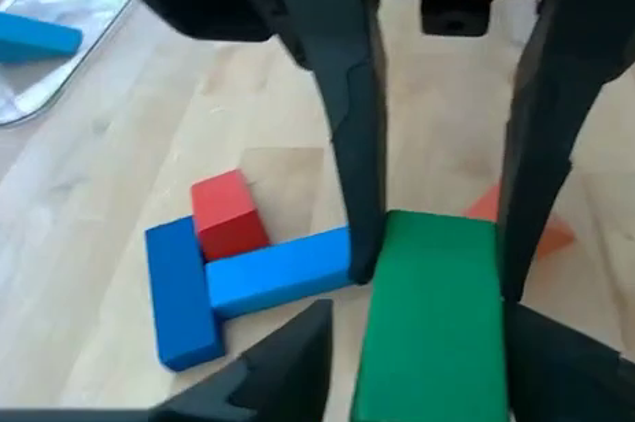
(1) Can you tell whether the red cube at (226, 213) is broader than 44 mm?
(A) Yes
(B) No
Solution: (B) No
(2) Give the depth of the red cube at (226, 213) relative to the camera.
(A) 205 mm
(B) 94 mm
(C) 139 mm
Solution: (A) 205 mm
